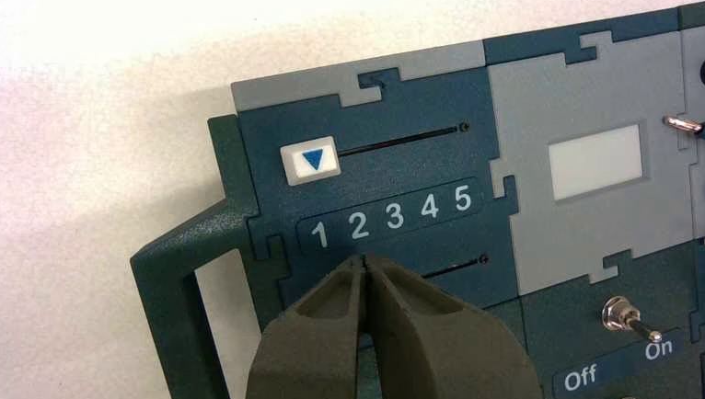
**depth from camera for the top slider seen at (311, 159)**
~131 mm

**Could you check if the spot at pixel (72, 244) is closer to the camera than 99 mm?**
no

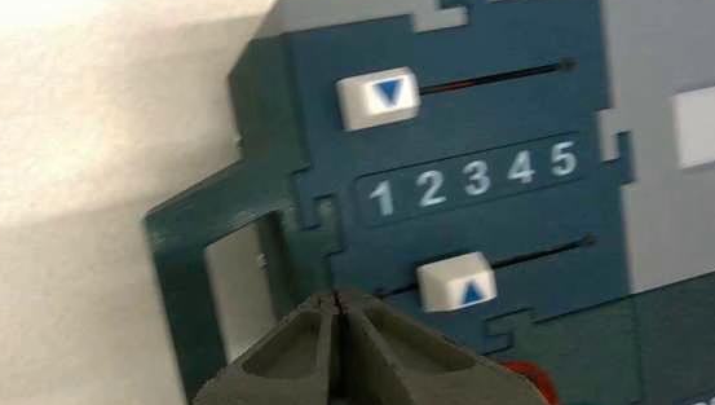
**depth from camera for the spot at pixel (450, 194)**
~170 mm

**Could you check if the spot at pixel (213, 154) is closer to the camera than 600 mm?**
yes

